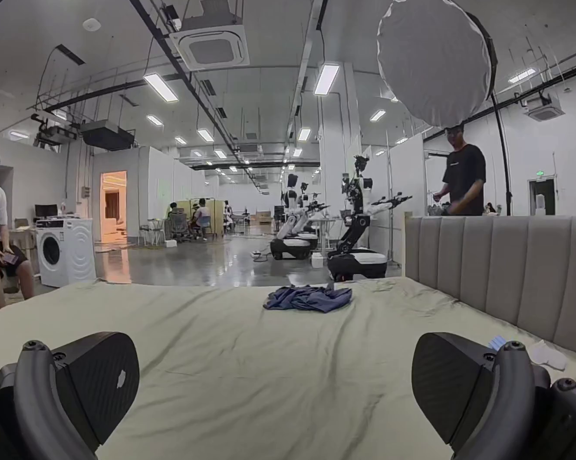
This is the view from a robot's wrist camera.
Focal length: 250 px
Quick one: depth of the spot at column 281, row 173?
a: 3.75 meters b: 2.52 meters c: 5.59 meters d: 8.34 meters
d: 8.34 meters
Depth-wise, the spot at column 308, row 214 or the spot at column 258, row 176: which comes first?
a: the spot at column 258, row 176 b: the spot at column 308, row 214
b: the spot at column 308, row 214
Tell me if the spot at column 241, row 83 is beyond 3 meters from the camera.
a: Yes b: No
a: Yes
